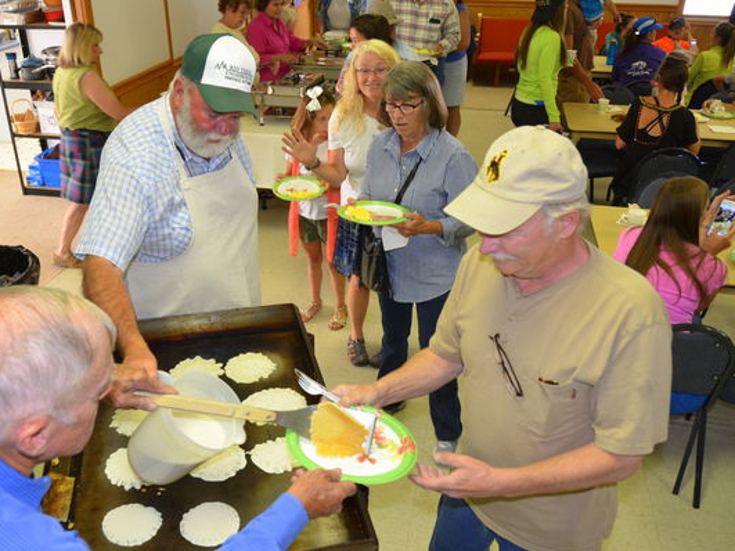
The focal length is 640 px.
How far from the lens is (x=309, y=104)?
3993 millimetres

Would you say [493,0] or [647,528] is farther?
[493,0]

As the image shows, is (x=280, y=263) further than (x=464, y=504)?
Yes

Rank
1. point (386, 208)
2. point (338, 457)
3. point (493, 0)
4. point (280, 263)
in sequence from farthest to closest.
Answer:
point (493, 0) → point (280, 263) → point (386, 208) → point (338, 457)

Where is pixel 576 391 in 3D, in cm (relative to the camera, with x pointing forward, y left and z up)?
(155, -50, -28)

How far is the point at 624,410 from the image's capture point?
148 cm

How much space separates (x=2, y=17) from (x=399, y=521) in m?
5.42

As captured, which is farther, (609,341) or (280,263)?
(280,263)

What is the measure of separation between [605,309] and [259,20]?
5922 mm

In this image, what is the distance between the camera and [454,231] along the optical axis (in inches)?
115

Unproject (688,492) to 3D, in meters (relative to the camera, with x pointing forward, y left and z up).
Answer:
(3.26, -1.61, -1.09)

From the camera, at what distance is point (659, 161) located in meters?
4.71

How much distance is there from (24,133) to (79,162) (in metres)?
1.46

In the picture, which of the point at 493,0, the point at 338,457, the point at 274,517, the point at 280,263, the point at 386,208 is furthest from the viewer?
the point at 493,0

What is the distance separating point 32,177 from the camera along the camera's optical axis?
6377mm

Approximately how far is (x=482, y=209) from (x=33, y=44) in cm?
597

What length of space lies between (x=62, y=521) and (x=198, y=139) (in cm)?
121

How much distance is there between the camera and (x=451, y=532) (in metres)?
2.04

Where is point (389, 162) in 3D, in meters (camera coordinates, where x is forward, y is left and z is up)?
(3.04, -0.10, 0.53)

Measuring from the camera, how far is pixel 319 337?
4381 millimetres

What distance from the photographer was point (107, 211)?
6.40ft

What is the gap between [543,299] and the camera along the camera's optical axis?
5.20ft

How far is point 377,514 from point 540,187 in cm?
207
